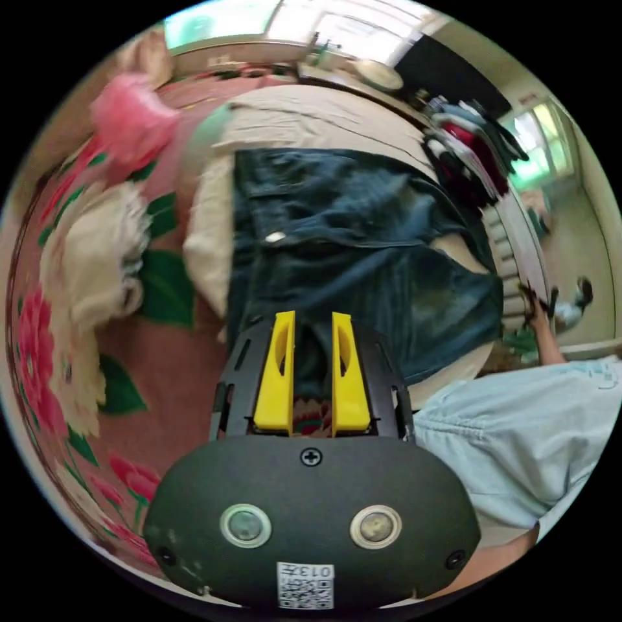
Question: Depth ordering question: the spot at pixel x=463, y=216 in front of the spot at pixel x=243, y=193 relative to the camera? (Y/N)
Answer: N

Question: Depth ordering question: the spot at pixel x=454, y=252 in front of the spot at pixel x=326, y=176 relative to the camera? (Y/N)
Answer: N

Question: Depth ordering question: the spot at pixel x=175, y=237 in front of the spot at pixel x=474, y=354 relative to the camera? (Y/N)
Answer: Y

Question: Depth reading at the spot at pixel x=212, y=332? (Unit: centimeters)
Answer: about 31.8 cm

